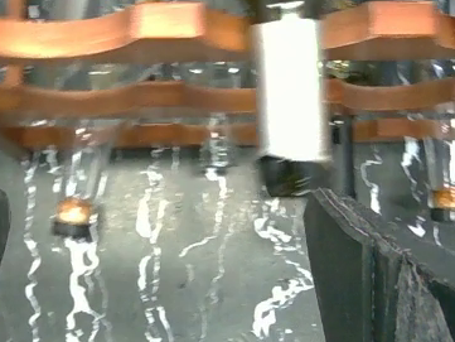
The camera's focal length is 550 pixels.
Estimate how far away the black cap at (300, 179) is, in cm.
20.9
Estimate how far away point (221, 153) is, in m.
0.44
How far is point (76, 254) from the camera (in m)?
0.45
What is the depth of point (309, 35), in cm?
21.1
